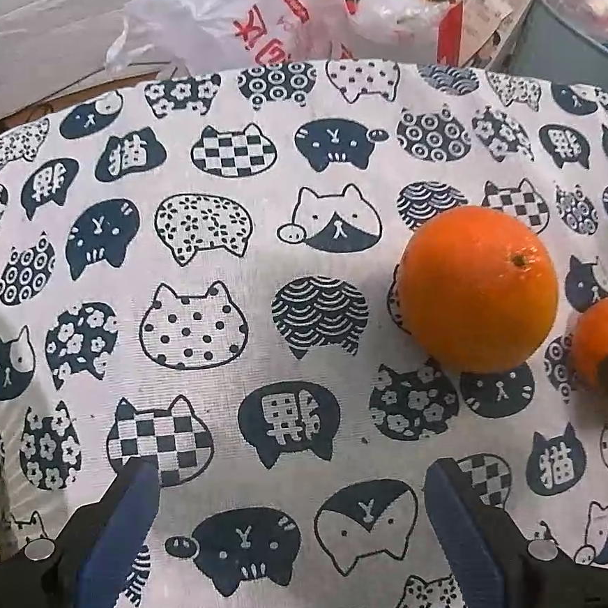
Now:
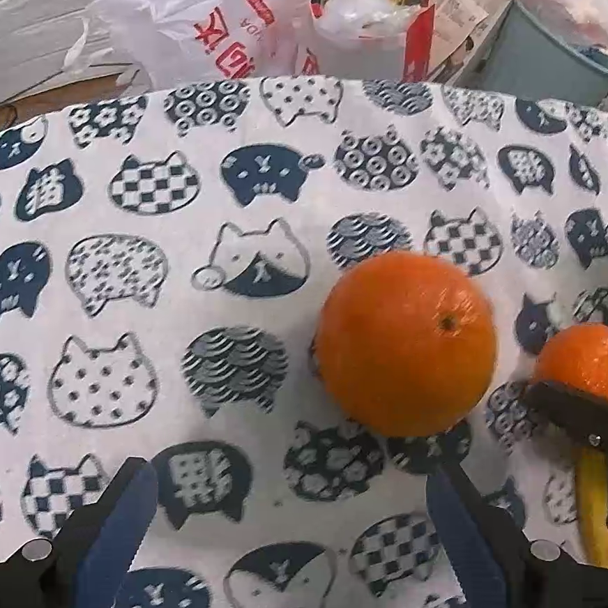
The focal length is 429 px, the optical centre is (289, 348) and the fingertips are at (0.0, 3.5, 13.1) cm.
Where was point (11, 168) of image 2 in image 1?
[87, 137]
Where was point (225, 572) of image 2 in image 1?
[315, 511]
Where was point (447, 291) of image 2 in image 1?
[516, 236]
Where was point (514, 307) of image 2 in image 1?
[563, 267]
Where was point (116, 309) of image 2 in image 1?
[206, 259]
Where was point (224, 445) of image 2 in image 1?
[313, 385]
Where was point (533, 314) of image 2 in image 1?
[580, 274]
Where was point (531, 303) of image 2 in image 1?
[578, 264]
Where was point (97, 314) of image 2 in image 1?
[187, 263]
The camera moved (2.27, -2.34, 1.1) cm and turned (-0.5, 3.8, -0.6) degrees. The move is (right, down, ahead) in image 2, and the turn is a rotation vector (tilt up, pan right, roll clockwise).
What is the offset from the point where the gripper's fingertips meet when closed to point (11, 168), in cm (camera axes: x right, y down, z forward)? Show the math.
Match in image 1: (87, 137)
Lens distortion: large, but it mostly cancels out here
Corrected for the turn = (87, 137) rotated by (0.5, -3.8, 0.6) degrees = (52, 123)
Shift in y = 123 - 168 = -45 px
Pixels from centre = 123 - 348 = -225 px
Depth = (focal length * move down - pixels from centre * move ahead) / shift = (429 * (-2.34) - (-225) * 1.1) / (-45) = (-1003.86 - (-247.5)) / (-45) = -756.36 / (-45) = 16.8 cm
Right of the camera: about -14.0 cm
Down from the camera: about -9.1 cm
Offset = (right, down, depth) - fingertips = (-14.0, -9.1, 16.8) - (0.0, 3.5, 13.1) = (-14.0, -12.6, 3.7) cm
Would the fingertips close on that exact spot? no
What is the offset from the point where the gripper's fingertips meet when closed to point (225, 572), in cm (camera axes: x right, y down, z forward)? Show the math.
Match in image 1: (315, 511)
Lens distortion: too large to triangulate
Depth by eye: about 14.5 cm
Right of the camera: about -2.4 cm
Down from the camera: about 8.4 cm
Offset = (right, down, depth) - fingertips = (-2.4, 8.4, 14.5) - (0.0, 3.5, 13.1) = (-2.4, 4.9, 1.4) cm
Would the fingertips close on that exact spot? no
